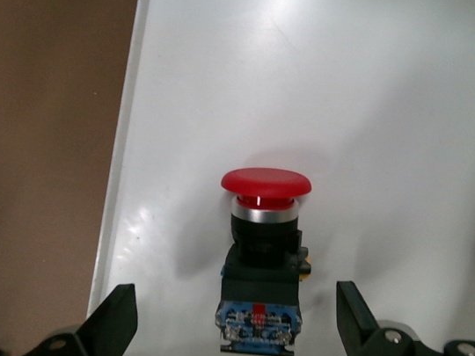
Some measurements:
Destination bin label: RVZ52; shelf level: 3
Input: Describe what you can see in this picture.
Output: A red mushroom-shaped push button with a silver collar and a black body sits between two dark gripper fingers over a glossy white surface, with brown at the left.
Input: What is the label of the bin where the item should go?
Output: The item should go in the bin labelled RVZ52.
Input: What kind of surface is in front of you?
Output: It is a smooth, shiny white surface, with a brown area beyond its left edge.
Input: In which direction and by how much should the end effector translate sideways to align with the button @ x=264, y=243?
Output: Right by 1.4 cm
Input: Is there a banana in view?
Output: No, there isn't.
